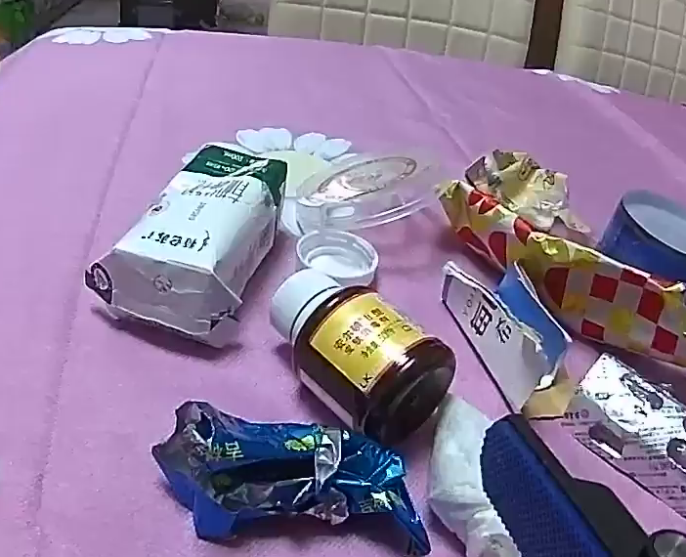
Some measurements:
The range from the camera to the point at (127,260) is 221 mm.
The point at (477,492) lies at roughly 173 mm from the camera.
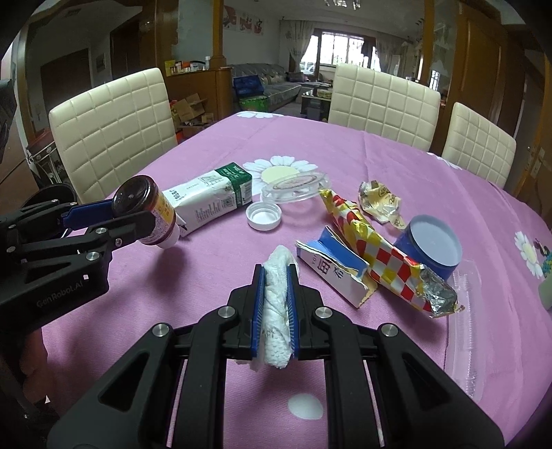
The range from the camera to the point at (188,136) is 2071 mm.
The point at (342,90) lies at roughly 603 mm from the camera.
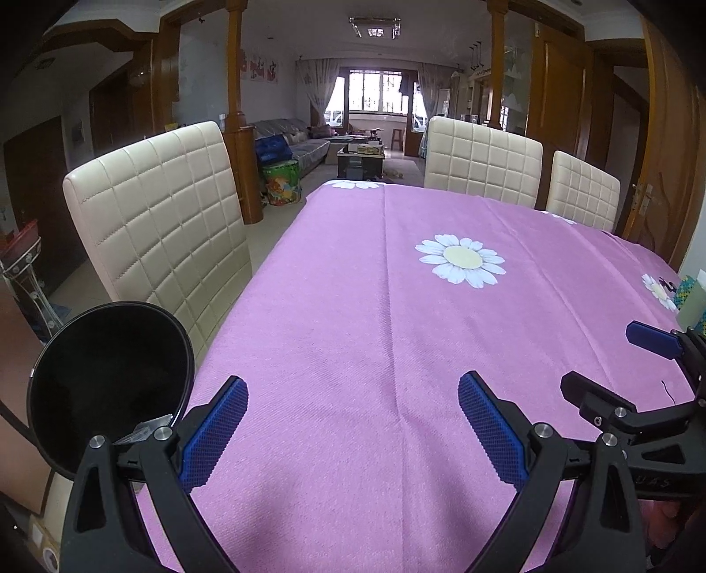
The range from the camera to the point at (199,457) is 62 mm.
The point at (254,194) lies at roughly 2120 mm from the camera.
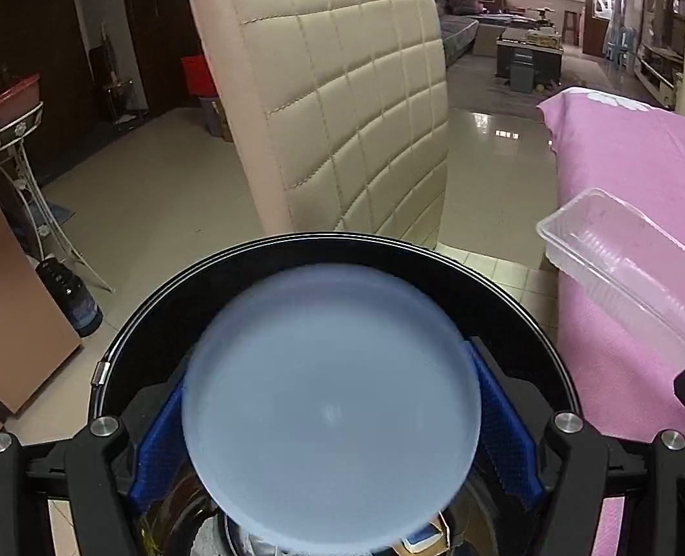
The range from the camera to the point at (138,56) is 2650 mm.
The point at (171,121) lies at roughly 2927 mm from the camera.
